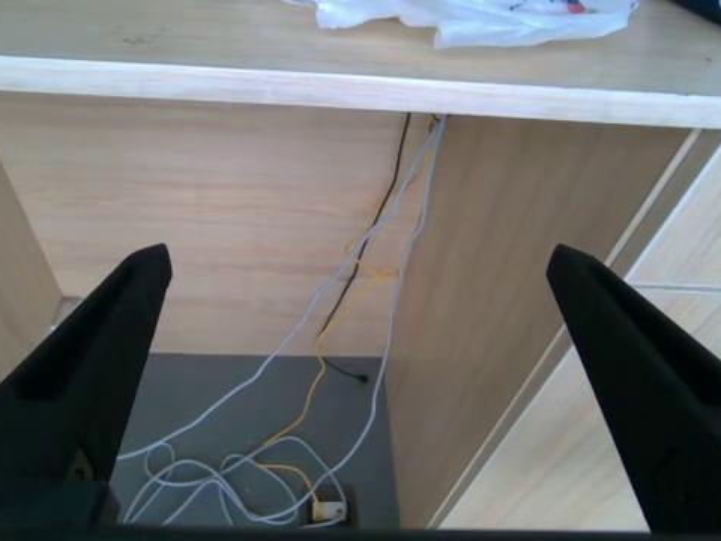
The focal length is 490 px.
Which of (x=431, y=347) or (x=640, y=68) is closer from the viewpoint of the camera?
(x=640, y=68)

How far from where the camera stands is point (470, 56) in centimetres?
29.2

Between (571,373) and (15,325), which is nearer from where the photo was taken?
(571,373)

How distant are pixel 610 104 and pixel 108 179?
0.790m

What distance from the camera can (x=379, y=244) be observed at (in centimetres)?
95.0

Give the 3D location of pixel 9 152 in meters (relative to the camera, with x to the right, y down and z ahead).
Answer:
(-0.579, -0.194, 0.779)

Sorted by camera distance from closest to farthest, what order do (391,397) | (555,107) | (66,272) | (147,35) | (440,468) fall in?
1. (147,35)
2. (555,107)
3. (440,468)
4. (66,272)
5. (391,397)

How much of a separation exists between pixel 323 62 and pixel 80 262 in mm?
887

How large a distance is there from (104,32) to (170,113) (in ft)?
1.746

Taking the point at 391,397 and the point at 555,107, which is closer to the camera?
the point at 555,107

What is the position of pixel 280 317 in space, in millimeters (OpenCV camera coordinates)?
(-186, 109, 1115)

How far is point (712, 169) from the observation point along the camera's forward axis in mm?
336

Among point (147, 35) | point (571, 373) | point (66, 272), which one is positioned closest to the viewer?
point (147, 35)

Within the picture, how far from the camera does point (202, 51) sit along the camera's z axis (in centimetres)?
26.3

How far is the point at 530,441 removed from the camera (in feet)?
1.878

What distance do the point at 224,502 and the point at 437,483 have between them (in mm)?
468

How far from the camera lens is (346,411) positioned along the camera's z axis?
1135 mm

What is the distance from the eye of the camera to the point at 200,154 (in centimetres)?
80.8

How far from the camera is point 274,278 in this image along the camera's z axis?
1.025m

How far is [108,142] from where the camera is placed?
2.564ft

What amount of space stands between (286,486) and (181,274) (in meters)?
0.497

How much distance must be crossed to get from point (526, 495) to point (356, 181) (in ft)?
1.775

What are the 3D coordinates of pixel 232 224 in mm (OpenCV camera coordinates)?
(-243, -84, 917)
